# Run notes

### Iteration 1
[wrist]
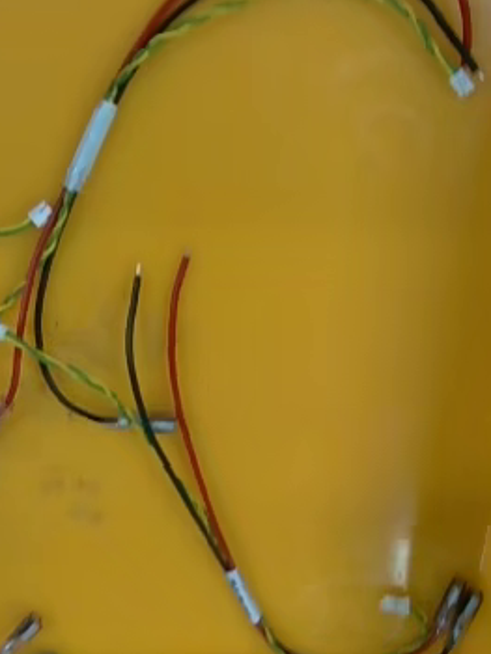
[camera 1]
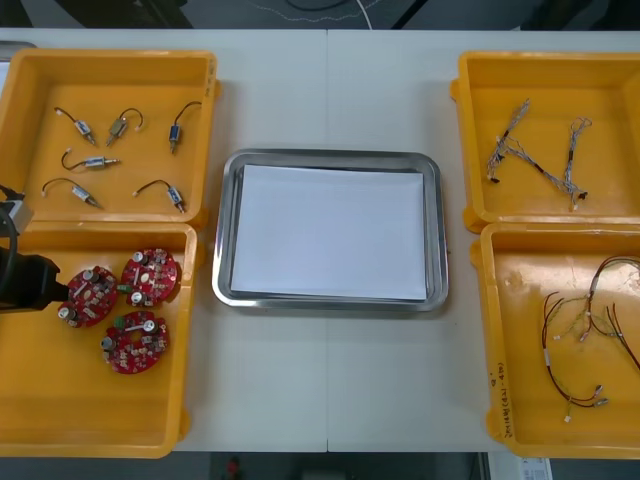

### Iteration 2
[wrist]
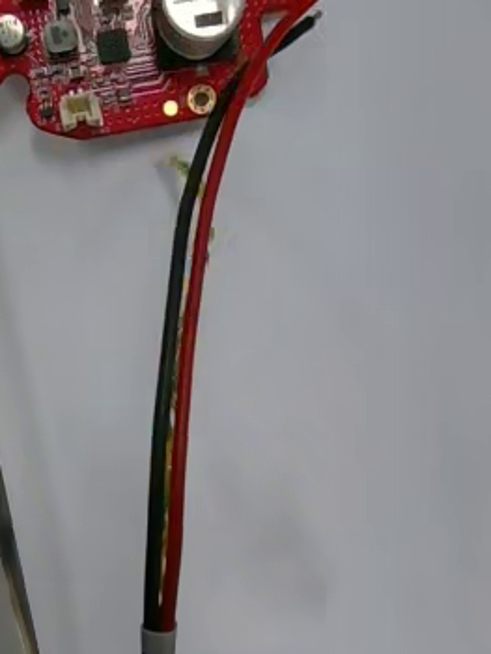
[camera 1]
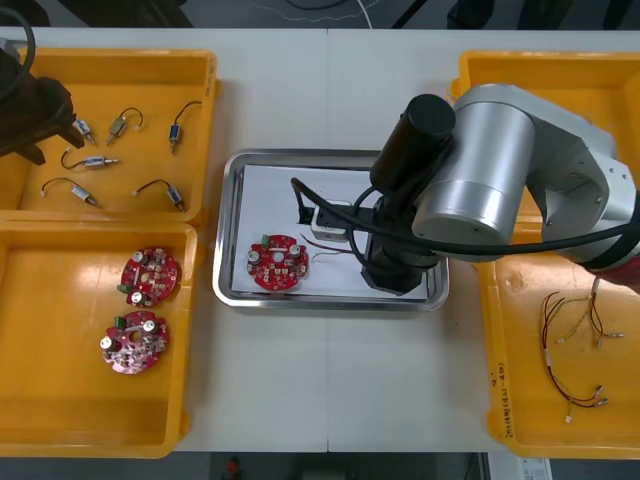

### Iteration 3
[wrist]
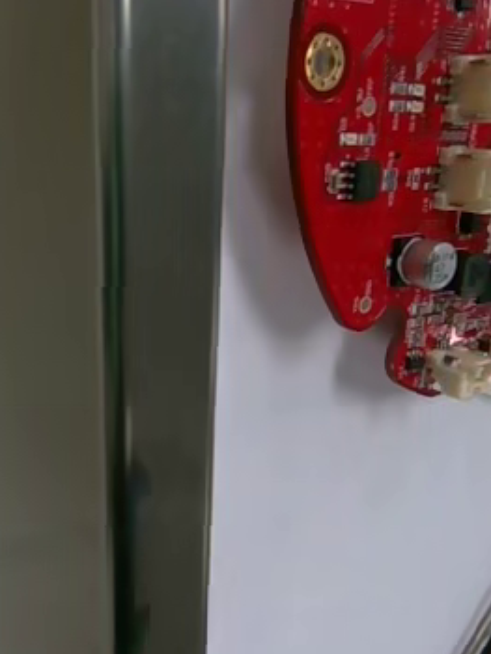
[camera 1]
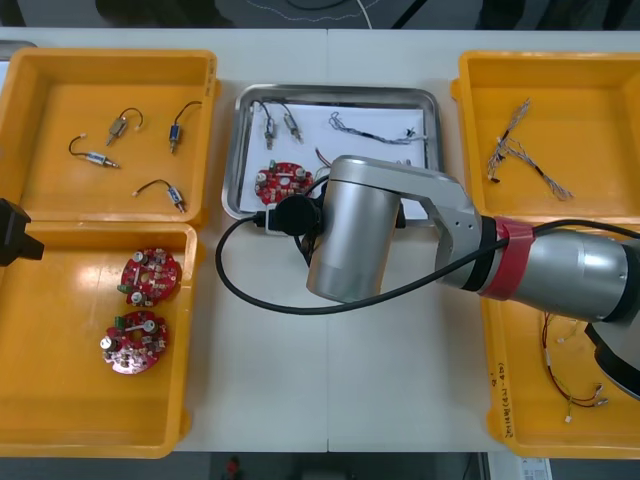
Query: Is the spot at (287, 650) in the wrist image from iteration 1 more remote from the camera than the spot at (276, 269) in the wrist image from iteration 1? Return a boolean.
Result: true
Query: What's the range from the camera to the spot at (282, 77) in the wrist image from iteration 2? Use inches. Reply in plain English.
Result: Estimated at 6.6 in.
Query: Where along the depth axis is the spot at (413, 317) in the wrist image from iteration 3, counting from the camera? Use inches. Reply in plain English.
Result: 5.6 in.
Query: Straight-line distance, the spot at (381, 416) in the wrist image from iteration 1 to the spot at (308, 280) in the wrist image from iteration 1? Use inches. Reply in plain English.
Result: Around 1.9 in, point to point.
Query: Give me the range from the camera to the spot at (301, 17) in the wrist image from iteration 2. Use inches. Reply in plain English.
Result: I'd estimate 6.5 in.
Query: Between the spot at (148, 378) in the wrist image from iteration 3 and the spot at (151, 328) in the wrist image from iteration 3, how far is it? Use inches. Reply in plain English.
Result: I'd say 0.2 in.
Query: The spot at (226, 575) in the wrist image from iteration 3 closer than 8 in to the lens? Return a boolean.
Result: true
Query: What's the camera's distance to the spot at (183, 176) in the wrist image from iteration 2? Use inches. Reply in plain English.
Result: About 6.6 in.
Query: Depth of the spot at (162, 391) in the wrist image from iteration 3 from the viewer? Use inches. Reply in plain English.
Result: Roughly 3.1 in from the viewpoint.
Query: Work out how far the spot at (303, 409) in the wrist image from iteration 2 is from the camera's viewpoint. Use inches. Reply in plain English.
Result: The spot at (303, 409) in the wrist image from iteration 2 sits about 6.9 in away.
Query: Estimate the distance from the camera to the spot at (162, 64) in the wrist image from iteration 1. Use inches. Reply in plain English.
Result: Maybe 7.4 in.
